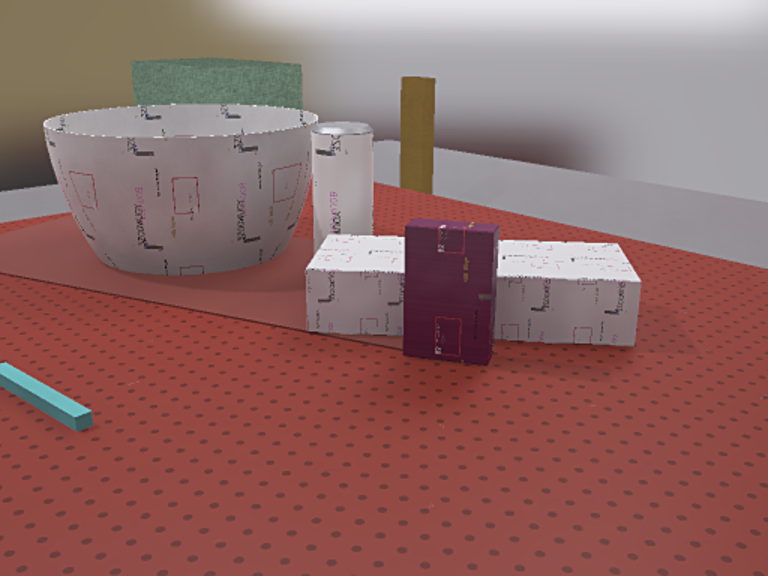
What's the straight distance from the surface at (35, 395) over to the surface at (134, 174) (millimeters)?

244

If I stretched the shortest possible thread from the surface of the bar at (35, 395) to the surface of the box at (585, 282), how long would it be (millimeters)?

180

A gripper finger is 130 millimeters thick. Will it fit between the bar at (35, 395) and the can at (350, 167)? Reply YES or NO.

YES.

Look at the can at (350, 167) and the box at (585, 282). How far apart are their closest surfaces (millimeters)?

20

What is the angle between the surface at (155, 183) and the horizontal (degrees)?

80

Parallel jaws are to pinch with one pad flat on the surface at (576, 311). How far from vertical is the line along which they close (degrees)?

90

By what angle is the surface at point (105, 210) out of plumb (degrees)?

15

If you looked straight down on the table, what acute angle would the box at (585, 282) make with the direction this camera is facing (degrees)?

84

